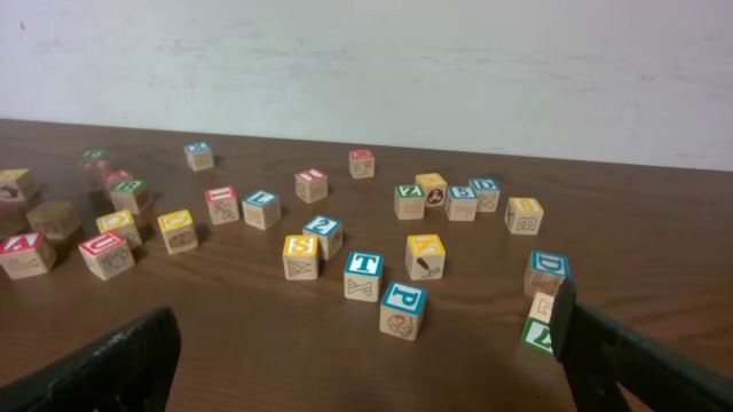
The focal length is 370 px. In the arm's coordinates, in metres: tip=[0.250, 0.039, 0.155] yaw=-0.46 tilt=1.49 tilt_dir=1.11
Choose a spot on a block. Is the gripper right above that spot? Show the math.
Block: pixel (403, 301)
Spot straight below the gripper: below the picture
Error right in the picture ≈ 0.029 m
Error up in the picture ≈ 0.144 m
Picture right, in the arm's axes = (cos(yaw), sin(yaw)) = (cos(-0.46), sin(-0.46)) = (0.896, -0.444)
Picture up, in the arm's axes = (-sin(yaw), cos(yaw)) = (0.444, 0.896)
Move = error right × picture right + error up × picture up = 0.029 × (0.896, -0.444) + 0.144 × (0.444, 0.896) = (0.090, 0.116) m
Goal = tip + move = (0.250, 0.039) + (0.090, 0.116) = (0.340, 0.155) m
Length of the move = √(0.090² + 0.116²) = 0.147 m
Lined up (within 0.02 m)? 0.147 ≥ 0.02, so no
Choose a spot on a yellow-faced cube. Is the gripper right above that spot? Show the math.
Yellow-faced cube: pixel (522, 218)
Spot straight below the gripper: below the picture
Error right in the picture ≈ 0.171 m
Error up in the picture ≈ 0.280 m
Picture right, in the arm's axes = (cos(yaw), sin(yaw)) = (cos(-0.46), sin(-0.46)) = (0.896, -0.444)
Picture up, in the arm's axes = (-sin(yaw), cos(yaw)) = (0.444, 0.896)
Move = error right × picture right + error up × picture up = 0.171 × (0.896, -0.444) + 0.280 × (0.444, 0.896) = (0.278, 0.175) m
Goal = tip + move = (0.250, 0.039) + (0.278, 0.175) = (0.528, 0.214) m
Length of the move = √(0.278² + 0.175²) = 0.328 m
Lined up (within 0.02 m)? 0.328 ≥ 0.02, so no
